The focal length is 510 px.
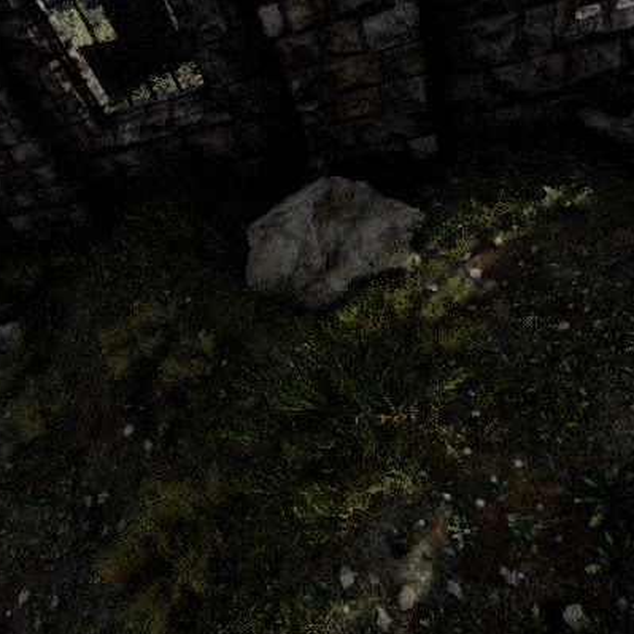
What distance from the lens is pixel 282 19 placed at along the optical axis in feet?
14.6

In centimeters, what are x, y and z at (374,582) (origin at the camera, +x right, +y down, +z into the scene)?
(33, 168, 348)

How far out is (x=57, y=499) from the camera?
4.92 m

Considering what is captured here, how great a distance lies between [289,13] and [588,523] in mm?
4513

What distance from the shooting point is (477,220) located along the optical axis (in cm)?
504

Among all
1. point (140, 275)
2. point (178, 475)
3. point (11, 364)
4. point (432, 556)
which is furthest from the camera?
point (11, 364)

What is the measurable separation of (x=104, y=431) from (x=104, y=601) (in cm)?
150

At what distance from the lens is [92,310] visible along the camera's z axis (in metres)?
5.80

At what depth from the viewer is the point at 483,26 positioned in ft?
15.6

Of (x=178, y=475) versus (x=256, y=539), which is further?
(x=178, y=475)

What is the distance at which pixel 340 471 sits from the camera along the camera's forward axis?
3.86m

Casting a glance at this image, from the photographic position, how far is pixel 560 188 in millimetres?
4910

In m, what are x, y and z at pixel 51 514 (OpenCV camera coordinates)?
(-2.64, 1.93, 4.88)

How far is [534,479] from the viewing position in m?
3.52

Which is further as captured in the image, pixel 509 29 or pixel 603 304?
pixel 509 29

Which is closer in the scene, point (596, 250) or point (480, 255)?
point (596, 250)

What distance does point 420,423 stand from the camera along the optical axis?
3962 millimetres

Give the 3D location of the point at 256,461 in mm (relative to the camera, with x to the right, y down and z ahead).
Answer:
(-514, 1148, 4167)

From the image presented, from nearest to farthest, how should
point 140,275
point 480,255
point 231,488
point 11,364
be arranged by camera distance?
point 231,488 → point 480,255 → point 140,275 → point 11,364

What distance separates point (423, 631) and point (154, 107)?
5.81 meters

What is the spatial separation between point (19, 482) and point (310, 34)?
213 inches

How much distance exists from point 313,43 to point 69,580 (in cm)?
530

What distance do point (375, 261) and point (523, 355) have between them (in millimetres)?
1504
